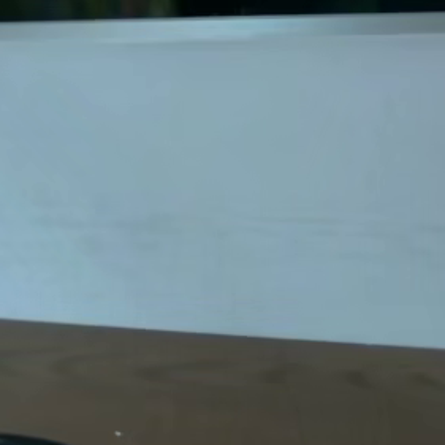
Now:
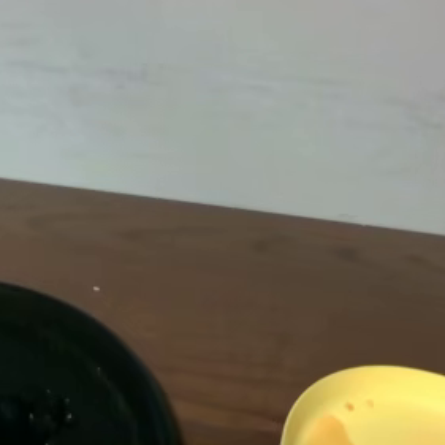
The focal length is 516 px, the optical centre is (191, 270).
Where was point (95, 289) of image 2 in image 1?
[117, 434]
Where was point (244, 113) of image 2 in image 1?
[248, 250]
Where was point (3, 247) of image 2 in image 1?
[31, 395]
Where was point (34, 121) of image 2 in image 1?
[57, 267]
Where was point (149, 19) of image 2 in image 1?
[157, 177]
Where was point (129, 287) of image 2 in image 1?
[149, 430]
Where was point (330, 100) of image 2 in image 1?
[325, 234]
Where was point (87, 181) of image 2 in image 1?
[107, 317]
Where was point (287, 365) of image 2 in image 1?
out of view
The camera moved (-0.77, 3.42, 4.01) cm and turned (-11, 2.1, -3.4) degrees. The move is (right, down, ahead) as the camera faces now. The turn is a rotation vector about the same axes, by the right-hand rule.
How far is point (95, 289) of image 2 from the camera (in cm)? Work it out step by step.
In image 1: (117, 434)
Lens distortion: small
Corrected for the turn = (117, 434) rotated by (11, -2.1, 3.4) degrees = (94, 326)
Shift in y = 326 − 289 = 37 px
Pixels from centre = 326 − 270 = 56 px
Depth = (focal length × move down − pixels from centre × move ahead) / shift = (516 × 3.42 − 56 × 4.01) / 37 = (1764.72 − 224.56) / 37 = 1540.16 / 37 = 41.6 cm
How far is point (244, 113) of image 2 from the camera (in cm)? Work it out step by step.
In image 1: (248, 250)
Lens distortion: small
Corrected for the turn = (248, 250) rotated by (11, -2.1, 3.4) degrees = (234, 152)
Shift in y = 152 − 113 = 39 px
Pixels from centre = 152 − 270 = -118 px
Depth = (focal length × move down − pixels from centre × move ahead) / shift = (516 × 3.42 − (-118) × 4.01) / 39 = (1764.72 − (-473.18)) / 39 = 2237.9 / 39 = 57.4 cm
